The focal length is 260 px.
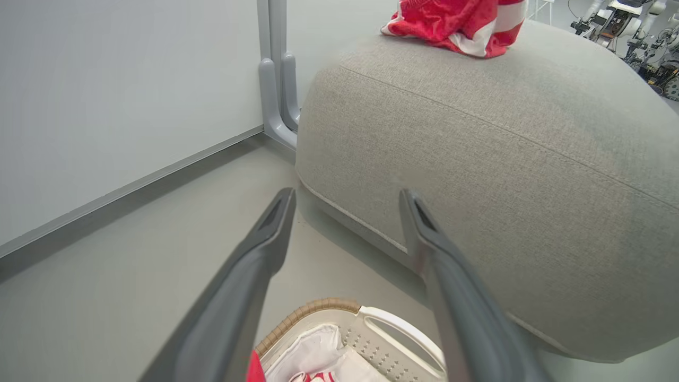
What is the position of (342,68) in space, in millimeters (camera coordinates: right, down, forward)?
(3, -188, 358)

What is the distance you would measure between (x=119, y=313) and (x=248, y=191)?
32.9 cm

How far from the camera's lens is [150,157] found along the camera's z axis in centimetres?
48.4

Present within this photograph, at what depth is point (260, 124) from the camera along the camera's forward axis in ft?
2.180

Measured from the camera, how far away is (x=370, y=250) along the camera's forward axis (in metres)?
0.543

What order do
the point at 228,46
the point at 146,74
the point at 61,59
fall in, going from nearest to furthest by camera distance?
the point at 61,59, the point at 146,74, the point at 228,46

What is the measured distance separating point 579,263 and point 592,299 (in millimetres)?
49

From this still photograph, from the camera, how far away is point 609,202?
9.46 inches

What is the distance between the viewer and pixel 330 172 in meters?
0.414

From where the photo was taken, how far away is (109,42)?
351 mm

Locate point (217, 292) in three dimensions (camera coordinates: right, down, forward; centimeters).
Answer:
(-3.3, 2.4, 6.7)

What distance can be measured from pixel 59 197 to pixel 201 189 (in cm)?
24.3

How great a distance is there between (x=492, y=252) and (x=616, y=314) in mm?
141

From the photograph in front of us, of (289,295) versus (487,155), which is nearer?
(487,155)

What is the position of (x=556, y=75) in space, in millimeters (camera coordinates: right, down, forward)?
(294, -173, 335)

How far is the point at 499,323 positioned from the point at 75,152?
56.7 centimetres

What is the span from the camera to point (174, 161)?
1.732 feet

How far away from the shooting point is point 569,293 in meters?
0.280

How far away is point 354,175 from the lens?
38.6 cm

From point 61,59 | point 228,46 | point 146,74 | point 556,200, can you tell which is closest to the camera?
point 556,200

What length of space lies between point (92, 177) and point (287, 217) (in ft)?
1.695

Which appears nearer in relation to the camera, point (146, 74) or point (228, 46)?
point (146, 74)

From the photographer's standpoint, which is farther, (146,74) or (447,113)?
(146,74)
